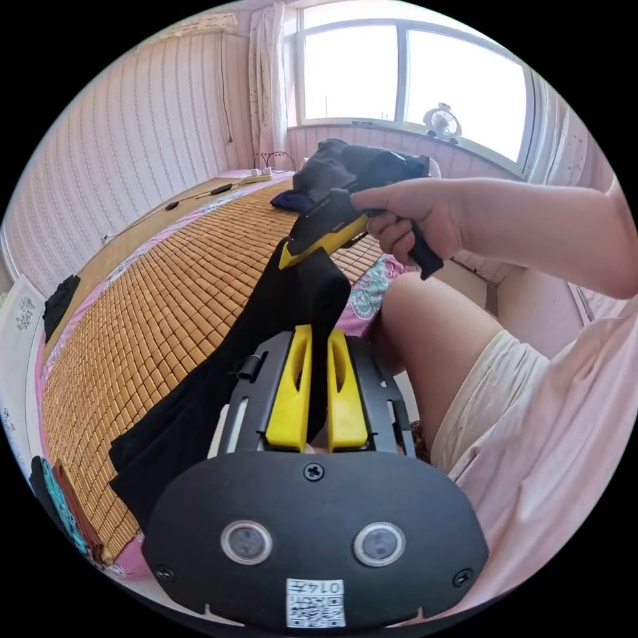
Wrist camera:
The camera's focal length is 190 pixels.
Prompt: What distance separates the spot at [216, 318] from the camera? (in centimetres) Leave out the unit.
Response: 35.4

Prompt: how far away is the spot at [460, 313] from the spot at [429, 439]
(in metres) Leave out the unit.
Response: 0.192

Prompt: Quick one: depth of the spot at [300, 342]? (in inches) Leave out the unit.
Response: 4.1

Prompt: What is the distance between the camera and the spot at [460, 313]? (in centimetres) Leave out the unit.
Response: 23.5

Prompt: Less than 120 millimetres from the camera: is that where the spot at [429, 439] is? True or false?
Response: false

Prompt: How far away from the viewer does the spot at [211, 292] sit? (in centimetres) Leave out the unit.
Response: 39.7

